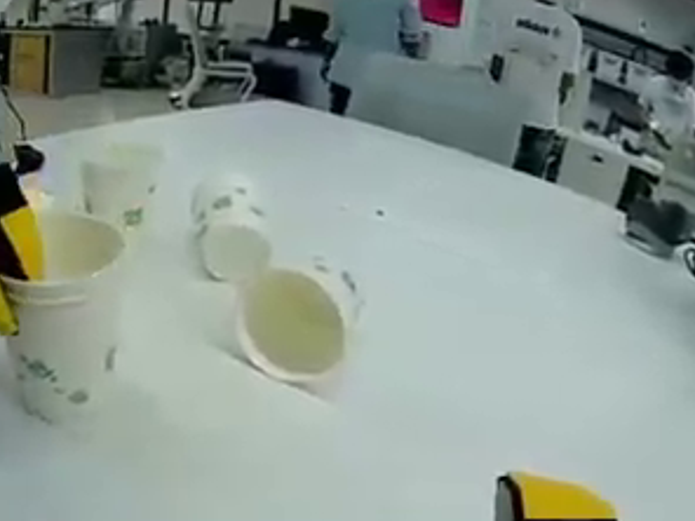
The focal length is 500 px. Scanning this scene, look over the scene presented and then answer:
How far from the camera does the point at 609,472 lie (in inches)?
11.37

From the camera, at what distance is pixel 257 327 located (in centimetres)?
31.1

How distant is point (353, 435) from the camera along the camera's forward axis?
0.922 feet

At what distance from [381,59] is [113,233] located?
118.0 cm

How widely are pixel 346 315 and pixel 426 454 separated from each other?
97mm

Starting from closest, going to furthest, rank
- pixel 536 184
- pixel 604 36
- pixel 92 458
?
pixel 92 458 → pixel 536 184 → pixel 604 36

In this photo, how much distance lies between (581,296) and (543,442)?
28.8cm

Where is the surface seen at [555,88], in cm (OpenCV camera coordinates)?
(106.9, -81.1, 220.5)

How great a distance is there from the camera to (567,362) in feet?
1.340

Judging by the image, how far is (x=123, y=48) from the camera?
4.432 m

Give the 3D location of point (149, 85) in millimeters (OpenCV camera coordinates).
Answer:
(-1981, -1813, 4568)

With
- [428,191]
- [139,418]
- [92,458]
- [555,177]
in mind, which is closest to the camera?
[92,458]

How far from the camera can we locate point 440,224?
2.160 ft

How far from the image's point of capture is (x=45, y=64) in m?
3.652

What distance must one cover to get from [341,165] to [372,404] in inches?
22.39

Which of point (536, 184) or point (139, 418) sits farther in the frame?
point (536, 184)

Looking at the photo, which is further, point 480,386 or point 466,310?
point 466,310

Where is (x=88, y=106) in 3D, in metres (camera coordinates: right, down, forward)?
(-2.113, -1.293, 3.567)

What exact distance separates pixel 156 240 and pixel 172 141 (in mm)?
376

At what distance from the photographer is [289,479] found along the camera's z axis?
0.785 feet

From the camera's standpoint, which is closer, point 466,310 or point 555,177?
point 466,310

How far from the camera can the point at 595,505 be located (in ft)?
0.281

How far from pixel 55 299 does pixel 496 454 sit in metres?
0.268
